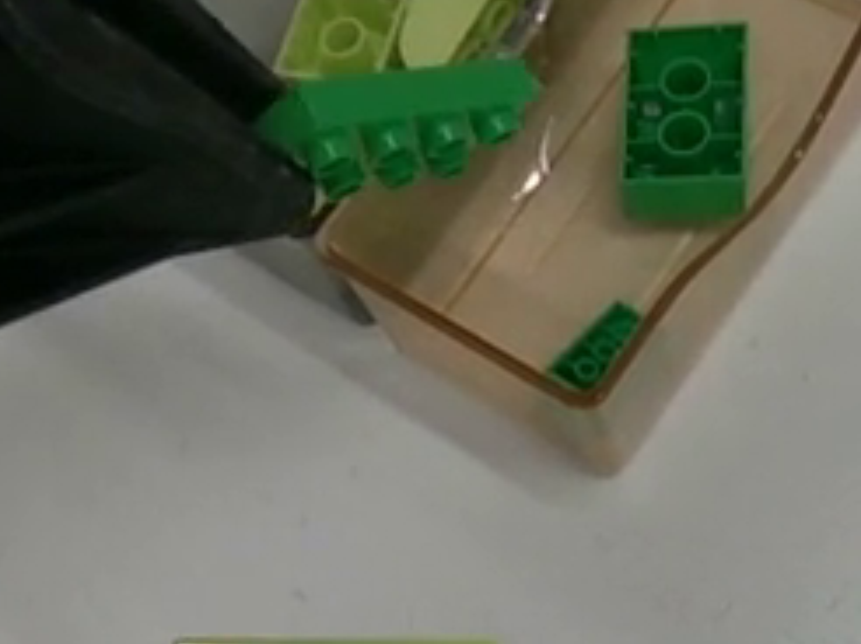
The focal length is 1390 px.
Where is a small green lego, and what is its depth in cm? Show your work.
Pixel: (684, 173)
Edge pixels: (686, 26), (686, 222)
Size in pixels = 222 − 26 = 196 px
True size ≈ 5.2 cm
Distance from the camera = focal length × true size / size in pixels = 1390 × 5.2 / 196 = 36.9 cm
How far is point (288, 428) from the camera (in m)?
0.383
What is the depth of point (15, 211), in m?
0.220
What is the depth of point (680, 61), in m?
0.357
